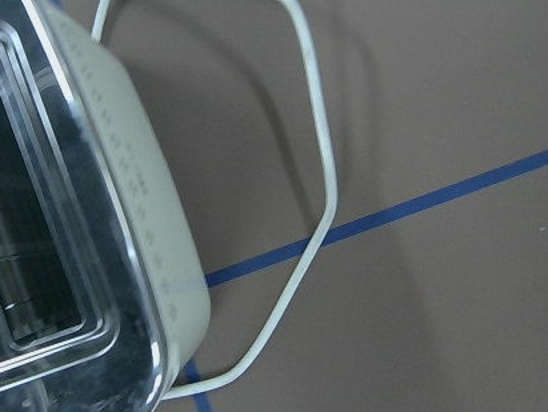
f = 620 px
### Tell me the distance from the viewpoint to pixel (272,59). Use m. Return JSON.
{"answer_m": 0.470}

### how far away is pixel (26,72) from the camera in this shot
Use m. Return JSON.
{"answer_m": 0.290}

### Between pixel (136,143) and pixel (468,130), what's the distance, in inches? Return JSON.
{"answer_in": 9.5}

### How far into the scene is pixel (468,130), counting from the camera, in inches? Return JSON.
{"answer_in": 18.2}

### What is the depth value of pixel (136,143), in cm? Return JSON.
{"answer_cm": 38.3}

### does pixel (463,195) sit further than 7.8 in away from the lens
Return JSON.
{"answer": true}

